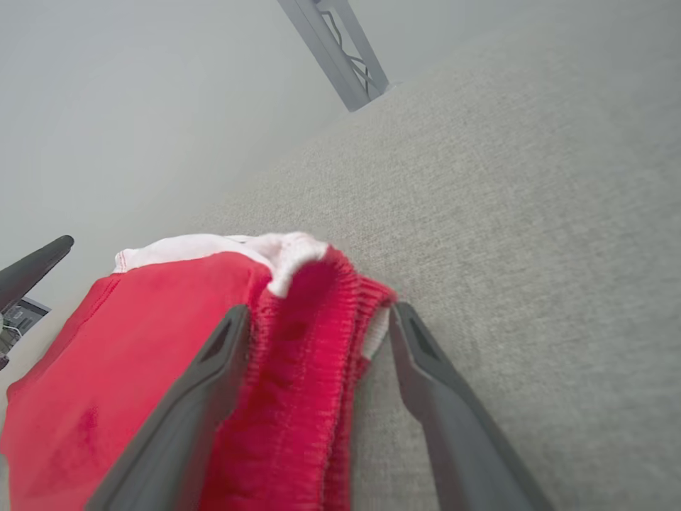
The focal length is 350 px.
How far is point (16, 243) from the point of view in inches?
29.01

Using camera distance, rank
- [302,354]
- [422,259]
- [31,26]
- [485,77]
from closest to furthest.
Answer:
1. [302,354]
2. [422,259]
3. [485,77]
4. [31,26]

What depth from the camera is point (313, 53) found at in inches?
19.97

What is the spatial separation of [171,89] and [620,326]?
61.4cm

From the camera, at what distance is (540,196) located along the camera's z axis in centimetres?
12.6

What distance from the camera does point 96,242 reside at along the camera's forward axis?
741mm

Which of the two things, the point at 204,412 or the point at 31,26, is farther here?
the point at 31,26

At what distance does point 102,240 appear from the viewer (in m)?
0.735

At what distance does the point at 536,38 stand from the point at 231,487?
0.249m

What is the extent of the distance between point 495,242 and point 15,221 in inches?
37.23

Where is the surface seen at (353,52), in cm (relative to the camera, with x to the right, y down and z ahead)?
(1.7, -28.6, 51.6)

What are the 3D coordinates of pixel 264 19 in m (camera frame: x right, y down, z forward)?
(-0.101, -0.312, 0.476)

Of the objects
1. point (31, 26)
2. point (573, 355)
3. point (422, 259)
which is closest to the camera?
point (573, 355)

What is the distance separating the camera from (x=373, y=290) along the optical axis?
119 mm

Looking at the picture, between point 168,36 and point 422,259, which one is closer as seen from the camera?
point 422,259

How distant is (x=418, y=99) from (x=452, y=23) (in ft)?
1.124

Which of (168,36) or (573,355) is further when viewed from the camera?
(168,36)

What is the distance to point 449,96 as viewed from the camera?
20.7 centimetres

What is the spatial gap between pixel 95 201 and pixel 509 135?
0.760 meters

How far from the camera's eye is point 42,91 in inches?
20.68

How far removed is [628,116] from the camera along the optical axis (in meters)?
0.129

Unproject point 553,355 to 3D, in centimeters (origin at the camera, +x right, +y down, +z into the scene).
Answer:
(5.5, 2.6, 9.1)

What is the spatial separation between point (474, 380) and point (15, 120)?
30.93 inches
